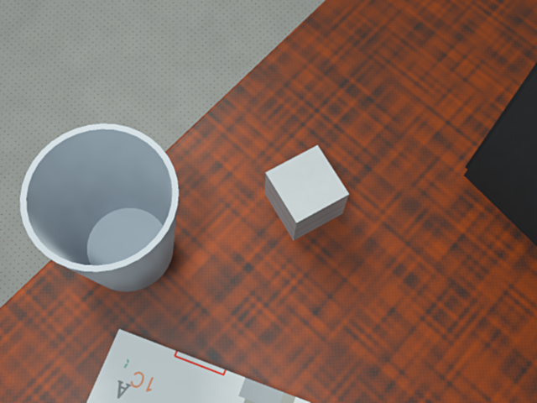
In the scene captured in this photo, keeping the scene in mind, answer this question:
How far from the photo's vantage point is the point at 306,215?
1.498 ft

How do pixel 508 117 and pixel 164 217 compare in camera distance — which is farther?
pixel 164 217

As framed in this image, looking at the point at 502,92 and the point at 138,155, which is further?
the point at 502,92

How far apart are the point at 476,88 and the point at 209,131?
18.7 cm

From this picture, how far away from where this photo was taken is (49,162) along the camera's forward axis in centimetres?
40.9

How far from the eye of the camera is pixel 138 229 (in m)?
0.486

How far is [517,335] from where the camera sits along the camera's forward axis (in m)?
0.472

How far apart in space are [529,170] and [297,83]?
0.169m

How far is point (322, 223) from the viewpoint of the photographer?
19.35 inches

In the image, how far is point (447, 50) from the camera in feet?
1.768

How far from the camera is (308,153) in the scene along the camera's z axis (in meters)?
0.470

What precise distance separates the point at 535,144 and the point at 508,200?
71 mm

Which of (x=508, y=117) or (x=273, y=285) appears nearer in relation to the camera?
(x=508, y=117)

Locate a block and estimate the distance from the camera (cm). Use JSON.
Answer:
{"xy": [305, 192], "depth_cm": 46.1}

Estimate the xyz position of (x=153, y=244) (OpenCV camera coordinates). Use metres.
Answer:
(-0.058, 0.022, 0.386)

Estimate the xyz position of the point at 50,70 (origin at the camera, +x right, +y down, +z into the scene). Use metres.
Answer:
(-0.439, -0.265, 1.540)

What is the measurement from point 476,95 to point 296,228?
0.166 m

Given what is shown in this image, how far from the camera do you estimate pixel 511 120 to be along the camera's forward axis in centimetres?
42.1
